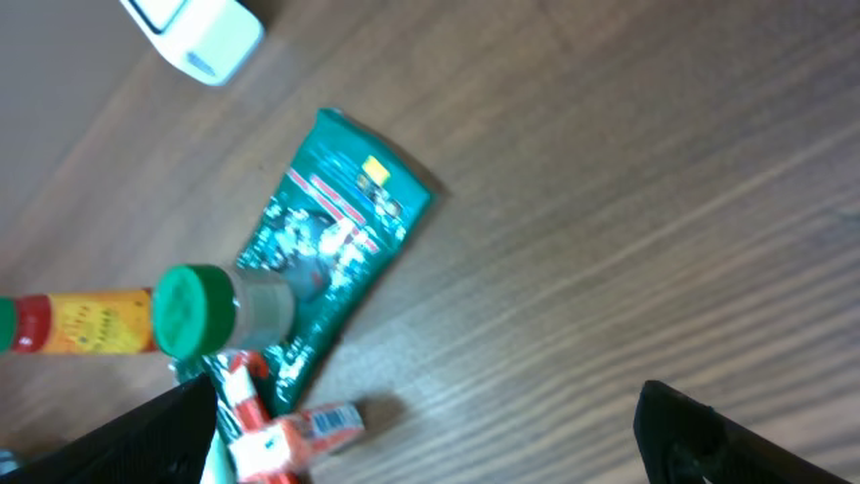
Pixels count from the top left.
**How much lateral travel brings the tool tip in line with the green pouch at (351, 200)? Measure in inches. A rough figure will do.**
2 inches to the left.

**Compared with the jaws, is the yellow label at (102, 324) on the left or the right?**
Left.

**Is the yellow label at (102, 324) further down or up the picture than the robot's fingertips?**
Up.

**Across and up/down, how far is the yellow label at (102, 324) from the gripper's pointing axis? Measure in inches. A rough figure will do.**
11 inches to the left, 5 inches down.

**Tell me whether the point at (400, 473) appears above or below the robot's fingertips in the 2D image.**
Below.

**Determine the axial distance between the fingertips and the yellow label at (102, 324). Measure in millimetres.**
221 millimetres.

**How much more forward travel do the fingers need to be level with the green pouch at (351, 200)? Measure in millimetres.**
241 millimetres.

